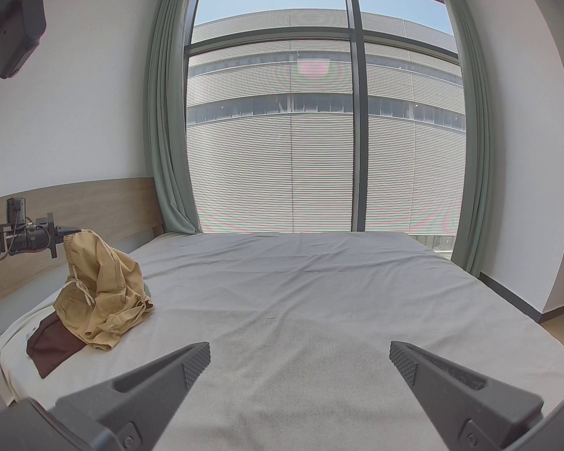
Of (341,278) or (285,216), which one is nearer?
(341,278)

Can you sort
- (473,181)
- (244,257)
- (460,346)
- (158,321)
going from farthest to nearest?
(473,181) → (244,257) → (158,321) → (460,346)

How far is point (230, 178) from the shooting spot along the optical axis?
1533mm

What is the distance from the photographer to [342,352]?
0.368m

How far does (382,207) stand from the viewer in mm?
1387

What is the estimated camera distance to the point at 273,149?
1480 mm

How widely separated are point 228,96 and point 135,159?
2.861 feet

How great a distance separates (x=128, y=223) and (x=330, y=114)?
65.74 inches

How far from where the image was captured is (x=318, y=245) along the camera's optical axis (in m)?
1.121

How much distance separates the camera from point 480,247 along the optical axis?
1.105 m

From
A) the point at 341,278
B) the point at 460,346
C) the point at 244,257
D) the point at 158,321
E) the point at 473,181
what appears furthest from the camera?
the point at 473,181

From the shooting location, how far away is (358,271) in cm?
76.8

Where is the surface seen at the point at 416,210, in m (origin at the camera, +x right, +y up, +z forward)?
(1.058, 0.138, 1.354)

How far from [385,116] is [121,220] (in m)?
1.987

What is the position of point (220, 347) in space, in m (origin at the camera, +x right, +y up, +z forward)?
(-0.153, -0.289, 0.412)

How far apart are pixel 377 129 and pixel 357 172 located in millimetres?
364

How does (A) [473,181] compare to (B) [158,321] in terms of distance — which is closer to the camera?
(B) [158,321]

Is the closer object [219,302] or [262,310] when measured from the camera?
[262,310]

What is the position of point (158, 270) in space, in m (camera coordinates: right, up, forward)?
(-0.588, -0.201, 0.839)

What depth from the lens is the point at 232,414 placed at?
0.804 ft

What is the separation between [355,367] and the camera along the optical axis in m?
0.321

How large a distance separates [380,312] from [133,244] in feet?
5.039

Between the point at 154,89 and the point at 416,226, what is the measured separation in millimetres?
2367
